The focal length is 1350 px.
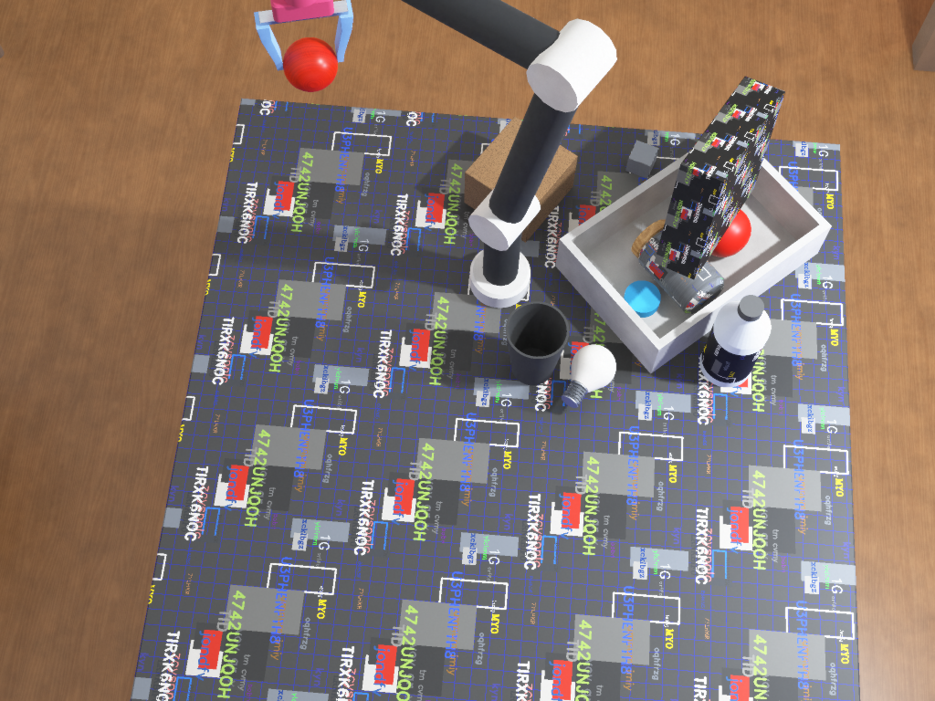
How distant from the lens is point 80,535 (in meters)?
2.532

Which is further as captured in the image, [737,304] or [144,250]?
[144,250]

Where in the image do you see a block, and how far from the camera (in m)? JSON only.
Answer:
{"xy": [642, 159], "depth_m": 1.873}

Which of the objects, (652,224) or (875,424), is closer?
(652,224)

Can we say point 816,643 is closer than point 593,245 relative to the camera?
Yes

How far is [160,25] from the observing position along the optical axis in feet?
9.919

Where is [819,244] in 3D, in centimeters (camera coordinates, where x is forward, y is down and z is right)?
(181.8, -14.3, 47.3)

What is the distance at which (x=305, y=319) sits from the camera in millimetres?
1801

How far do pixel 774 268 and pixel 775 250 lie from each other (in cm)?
9.2

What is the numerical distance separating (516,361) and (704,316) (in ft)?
0.817

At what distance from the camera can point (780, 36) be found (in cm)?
303.2

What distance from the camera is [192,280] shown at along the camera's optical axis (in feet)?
9.047

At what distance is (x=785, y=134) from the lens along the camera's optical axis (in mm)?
2923

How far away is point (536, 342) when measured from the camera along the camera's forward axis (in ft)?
5.811

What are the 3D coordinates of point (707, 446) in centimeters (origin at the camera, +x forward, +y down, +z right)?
(173.3, 12.3, 30.7)

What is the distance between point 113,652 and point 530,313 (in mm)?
1184

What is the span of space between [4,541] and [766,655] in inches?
59.86

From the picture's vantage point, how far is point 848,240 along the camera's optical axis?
9.237 feet

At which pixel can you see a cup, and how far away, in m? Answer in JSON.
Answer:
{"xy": [535, 339], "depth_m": 1.764}
